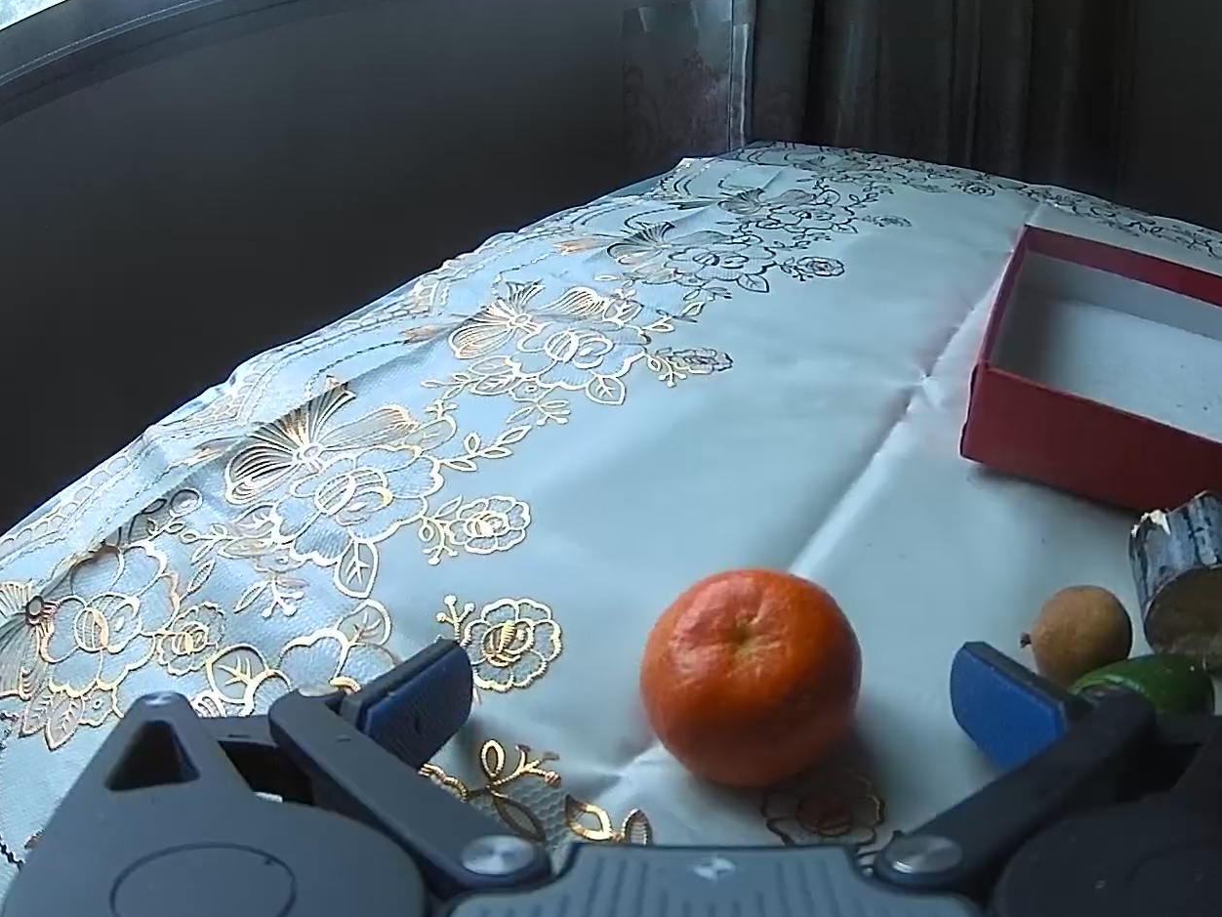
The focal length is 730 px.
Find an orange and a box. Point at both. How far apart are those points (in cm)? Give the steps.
Orange: pixel (752, 663), depth ~ 13.3 cm
Box: pixel (1136, 381), depth ~ 27.4 cm
Offset in the image plane ~ 19.0 cm
Depth offset = 27.4 - 13.3 = 14.1 cm
Total distance = sqrt(offset in the image plane**2 + depth offset**2) = sqrt(19.0**2 + 14.1**2) = 23.7 cm
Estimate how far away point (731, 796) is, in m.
0.138
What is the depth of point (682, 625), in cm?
14.2
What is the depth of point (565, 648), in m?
0.171
